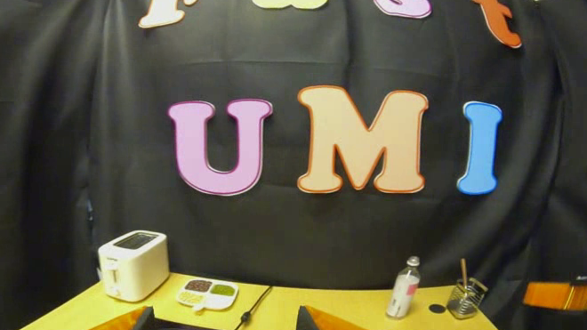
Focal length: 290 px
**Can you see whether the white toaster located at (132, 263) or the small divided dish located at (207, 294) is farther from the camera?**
The farther one is the small divided dish.

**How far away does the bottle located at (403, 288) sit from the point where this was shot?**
About 585 mm.

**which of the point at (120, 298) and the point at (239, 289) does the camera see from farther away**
The more distant is the point at (239, 289).

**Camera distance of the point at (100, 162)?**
Estimated at 752 mm.

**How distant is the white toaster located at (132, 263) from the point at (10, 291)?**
That's roughly 451 mm.

